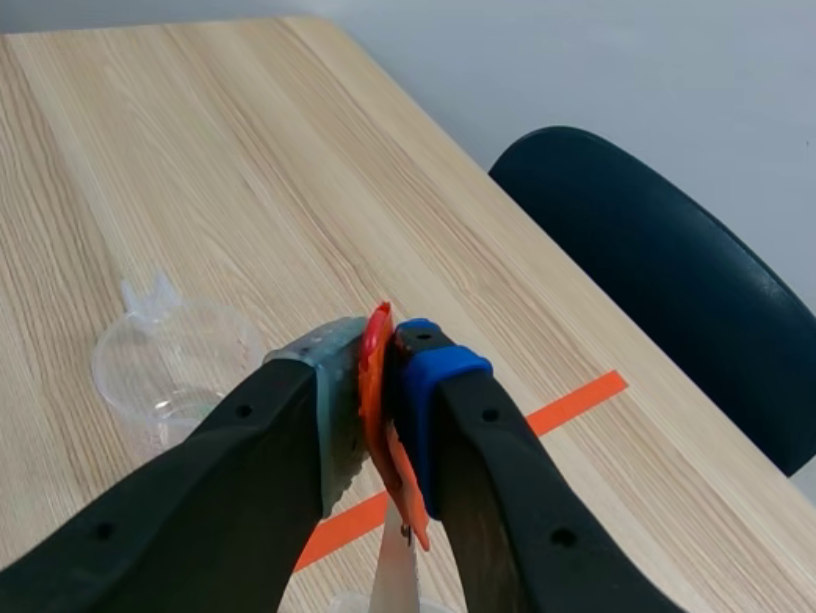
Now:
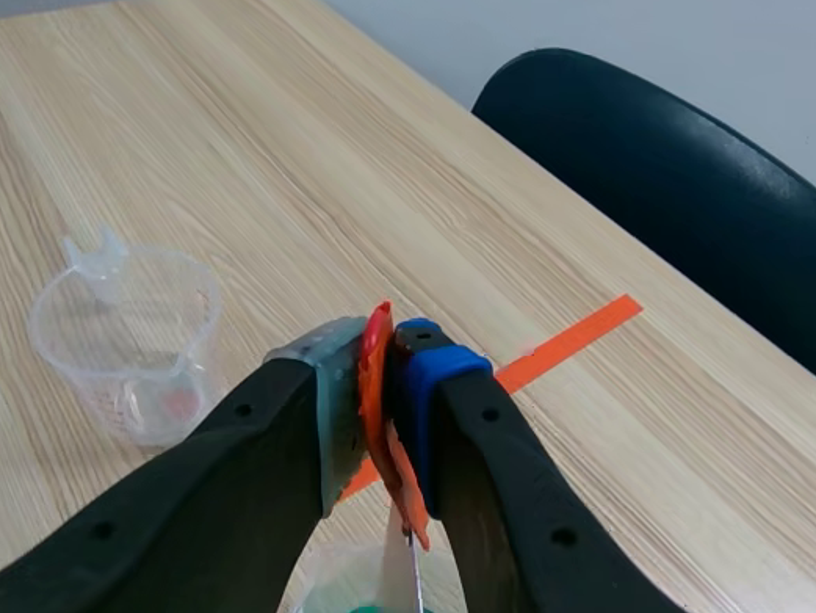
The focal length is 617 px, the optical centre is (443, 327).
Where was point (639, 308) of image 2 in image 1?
[625, 384]
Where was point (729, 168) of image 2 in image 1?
[719, 263]
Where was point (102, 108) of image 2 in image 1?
[147, 135]
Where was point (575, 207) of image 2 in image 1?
[576, 280]
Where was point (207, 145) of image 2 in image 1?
[243, 183]
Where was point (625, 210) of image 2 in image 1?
[621, 287]
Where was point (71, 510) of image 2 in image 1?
hidden
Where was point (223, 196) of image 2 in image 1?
[255, 237]
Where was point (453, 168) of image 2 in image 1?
[468, 230]
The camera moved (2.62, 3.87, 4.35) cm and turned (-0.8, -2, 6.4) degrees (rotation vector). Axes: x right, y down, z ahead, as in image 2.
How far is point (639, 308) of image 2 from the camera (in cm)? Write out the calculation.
Same point in image 1: (625, 384)
Lens distortion: small
Without the rotation = (625, 384) rotated by (0.8, 2, -6.4) degrees = (653, 354)
Shift in y = 354 - 308 = 46 px
Pixels from centre = 354 - 327 = 27 px
Depth = (focal length * move down - pixels from centre * move ahead) / shift = (617 * 3.87 - 27 * 4.35) / 46 = (2387.79 - 117.45) / 46 = 2270.34 / 46 = 49.4 cm
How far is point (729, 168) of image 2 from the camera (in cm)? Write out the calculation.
Same point in image 1: (719, 263)
Lens distortion: small
Without the rotation = (719, 263) rotated by (0.8, 2, -6.4) degrees = (736, 221)
Shift in y = 221 - 168 = 53 px
Pixels from centre = 221 - 327 = -106 px
Depth = (focal length * move down - pixels from centre * move ahead) / shift = (617 * 3.87 - (-106) * 4.35) / 53 = (2387.79 - (-461.1)) / 53 = 2848.89 / 53 = 53.8 cm
